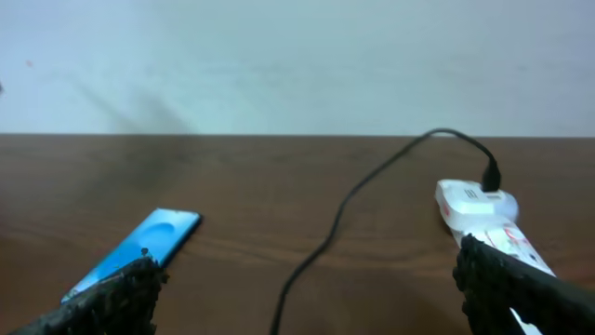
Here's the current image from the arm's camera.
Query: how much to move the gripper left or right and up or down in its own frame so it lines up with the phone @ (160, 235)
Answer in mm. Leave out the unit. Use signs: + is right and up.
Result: (-164, -156)
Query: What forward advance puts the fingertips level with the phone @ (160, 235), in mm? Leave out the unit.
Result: 223
